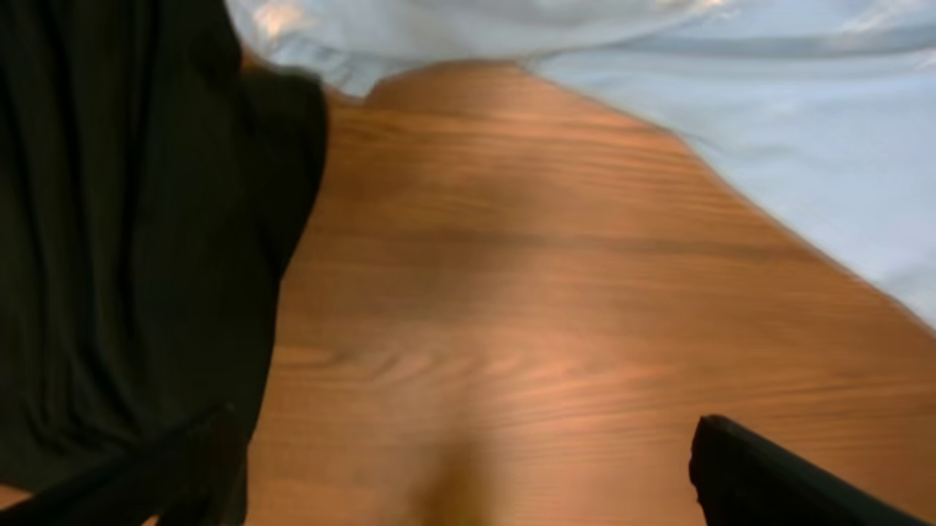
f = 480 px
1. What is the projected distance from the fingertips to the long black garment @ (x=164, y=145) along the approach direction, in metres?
0.207 metres
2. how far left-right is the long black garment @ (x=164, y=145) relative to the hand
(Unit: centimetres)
left 17.9 centimetres
